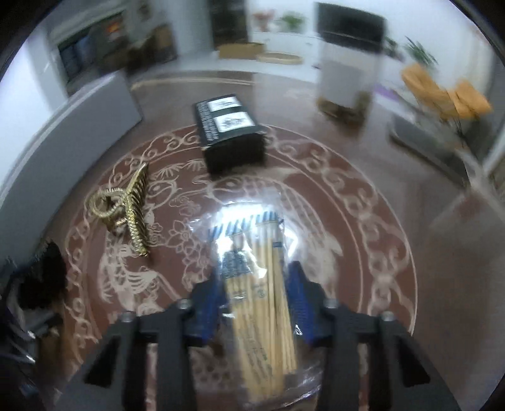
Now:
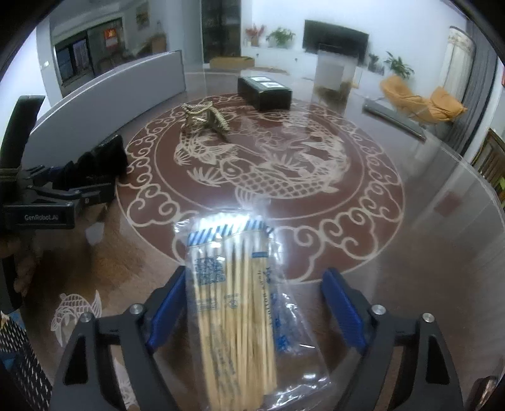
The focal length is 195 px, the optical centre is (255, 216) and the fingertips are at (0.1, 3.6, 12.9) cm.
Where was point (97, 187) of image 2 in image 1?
[44, 321]
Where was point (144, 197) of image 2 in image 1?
[82, 335]
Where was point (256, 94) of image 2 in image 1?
[201, 149]
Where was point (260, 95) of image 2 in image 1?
[206, 152]
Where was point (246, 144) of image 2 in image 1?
[170, 274]
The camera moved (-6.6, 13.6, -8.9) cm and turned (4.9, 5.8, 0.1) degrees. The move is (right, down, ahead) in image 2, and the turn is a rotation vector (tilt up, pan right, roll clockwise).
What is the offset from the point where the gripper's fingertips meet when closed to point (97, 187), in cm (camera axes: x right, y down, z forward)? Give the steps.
In image 1: (44, 321)
Lens distortion: too large to triangulate
Estimated depth ≈ 13.6 cm
Right of the camera ≈ -14.7 cm
Down from the camera ≈ -2.8 cm
From the fingertips = (right, down, depth) - fingertips = (-14.7, -2.8, 13.6) - (0.1, 3.6, 12.9) = (-14.8, -6.4, 0.7) cm
Between the fingers? no
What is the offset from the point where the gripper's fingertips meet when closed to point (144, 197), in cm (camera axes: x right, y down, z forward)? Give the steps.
In image 1: (82, 335)
Lens distortion: too large to triangulate
Estimated depth ≈ 16.1 cm
Right of the camera ≈ -10.4 cm
Down from the camera ≈ -1.8 cm
From the fingertips = (right, down, depth) - fingertips = (-10.4, -1.8, 16.1) - (0.1, 3.6, 12.9) = (-10.5, -5.4, 3.2) cm
Between the fingers? no
